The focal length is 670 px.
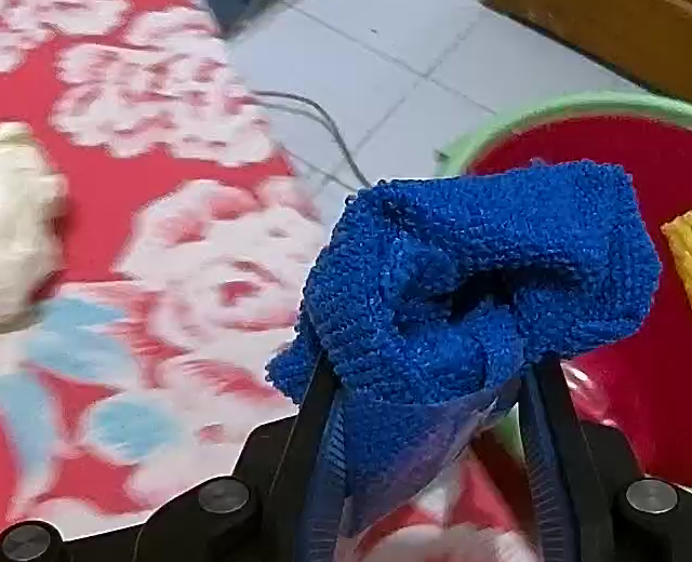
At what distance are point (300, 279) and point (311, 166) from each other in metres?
0.762

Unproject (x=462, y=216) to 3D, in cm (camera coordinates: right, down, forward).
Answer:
(1.8, -1.0, 10.3)

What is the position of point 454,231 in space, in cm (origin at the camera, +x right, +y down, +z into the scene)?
(1.7, -0.8, 10.2)

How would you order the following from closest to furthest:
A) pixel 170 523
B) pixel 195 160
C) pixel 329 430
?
pixel 170 523, pixel 329 430, pixel 195 160

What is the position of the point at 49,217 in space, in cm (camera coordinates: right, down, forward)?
(-10.5, -1.9, 21.7)

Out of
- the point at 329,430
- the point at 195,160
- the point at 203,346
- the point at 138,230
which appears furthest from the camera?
the point at 195,160

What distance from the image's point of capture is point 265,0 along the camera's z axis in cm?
112.3

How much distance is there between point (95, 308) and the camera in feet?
0.738

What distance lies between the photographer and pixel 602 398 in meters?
0.496

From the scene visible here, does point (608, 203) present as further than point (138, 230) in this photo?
No

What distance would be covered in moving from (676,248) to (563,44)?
1165 millimetres

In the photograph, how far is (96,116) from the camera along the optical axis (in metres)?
0.271

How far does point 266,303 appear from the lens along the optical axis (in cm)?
23.6

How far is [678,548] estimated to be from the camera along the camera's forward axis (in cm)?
6.3

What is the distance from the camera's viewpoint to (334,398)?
10.0 centimetres

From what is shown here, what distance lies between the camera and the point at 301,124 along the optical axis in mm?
1024

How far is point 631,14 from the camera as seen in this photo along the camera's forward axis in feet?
3.555

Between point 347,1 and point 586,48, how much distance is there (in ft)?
1.583

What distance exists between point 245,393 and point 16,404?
79 millimetres

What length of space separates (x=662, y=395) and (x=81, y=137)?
0.424 m

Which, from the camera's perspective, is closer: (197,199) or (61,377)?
(61,377)

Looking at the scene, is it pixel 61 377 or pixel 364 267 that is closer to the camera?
pixel 364 267

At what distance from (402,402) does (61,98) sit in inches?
9.60
